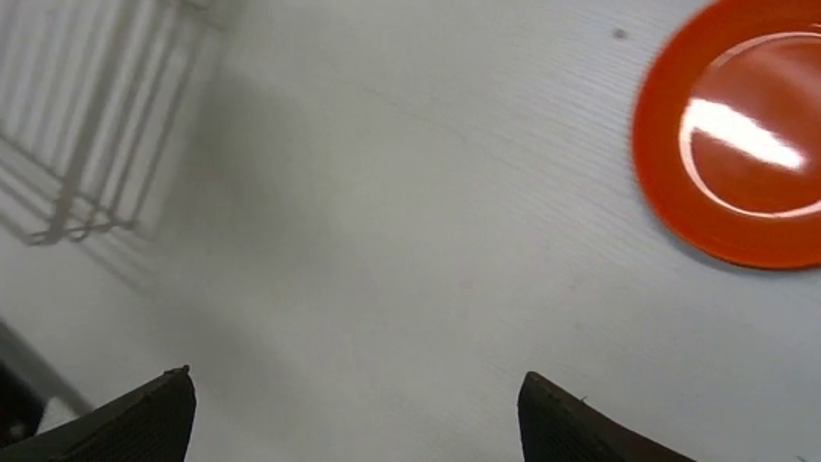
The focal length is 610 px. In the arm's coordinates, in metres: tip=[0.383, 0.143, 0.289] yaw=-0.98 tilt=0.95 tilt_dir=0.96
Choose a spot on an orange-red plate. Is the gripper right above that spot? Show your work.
Orange-red plate: at (771, 116)
Going straight down, the gripper lands at: (566, 333)
Gap right in the picture ≈ 0.112 m
Gap up in the picture ≈ 0.121 m
Picture right, in the arm's axes = (cos(yaw), sin(yaw)) = (cos(-0.98), sin(-0.98)) = (0.557, -0.830)
Picture up, in the arm's axes = (-sin(yaw), cos(yaw)) = (0.830, 0.557)
Move = gap right × picture right + gap up × picture up = 0.112 × (0.557, -0.830) + 0.121 × (0.830, 0.557) = (0.163, -0.026) m
Target = tip + move = (0.383, 0.143) + (0.163, -0.026) = (0.546, 0.117) m
Length of the move = √(0.163² + (-0.026)²) = 0.165 m
Lined up (within 0.02 m)? 0.165 ≥ 0.02, so no
